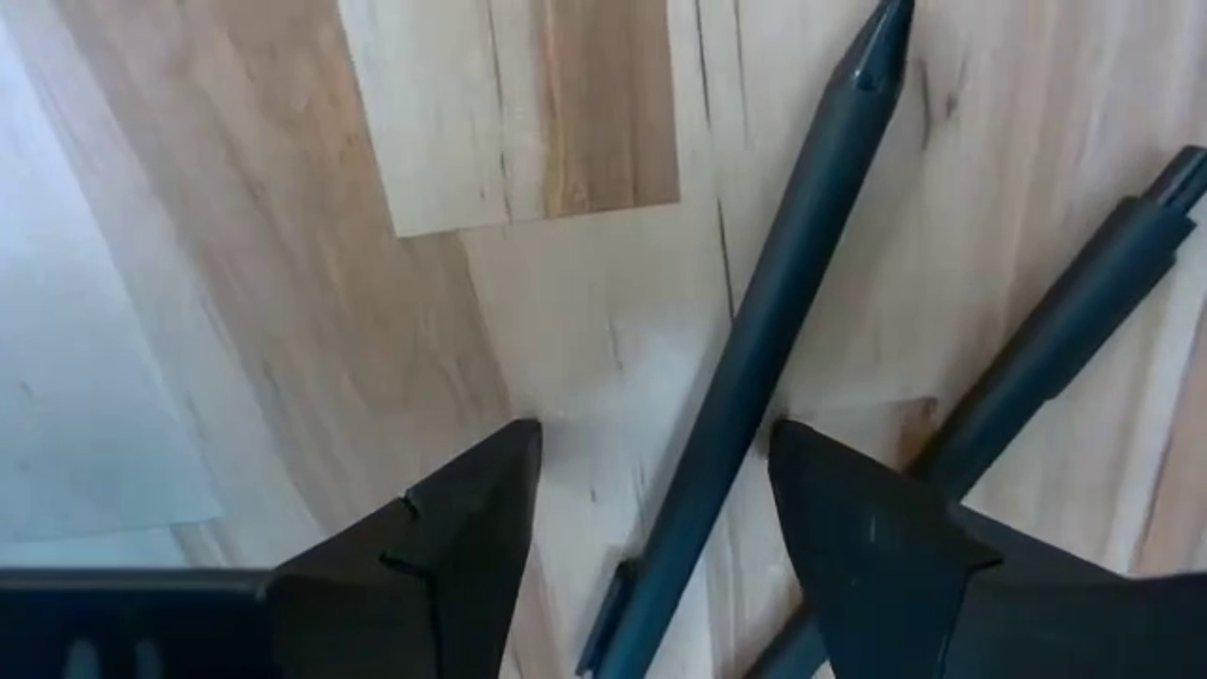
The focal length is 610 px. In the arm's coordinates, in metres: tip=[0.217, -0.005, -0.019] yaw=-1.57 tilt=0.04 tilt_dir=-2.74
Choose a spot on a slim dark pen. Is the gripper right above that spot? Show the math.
Slim dark pen: at (860, 97)
Going straight down, the gripper lands at: (664, 451)
Error right in the image ~ 0.024 m
Error up in the image ~ 0.059 m
Image right, in the arm's axes = (cos(yaw), sin(yaw)) = (cos(-1.57), sin(-1.57)) = (0.001, -1.000)
Image up, in the arm's axes = (-sin(yaw), cos(yaw)) = (1.000, 0.001)
Move = error right * image right + error up * image up = 0.024 * (0.001, -1.000) + 0.059 * (1.000, 0.001) = (0.059, -0.024) m
Target = tip + move = (0.217, -0.005) + (0.059, -0.024) = (0.276, -0.029) m
Distance to move = sqrt(0.059**2 + (-0.024)**2) = 0.064 m
Lined up (within 0.02 m)? 0.064 >= 0.02, so no
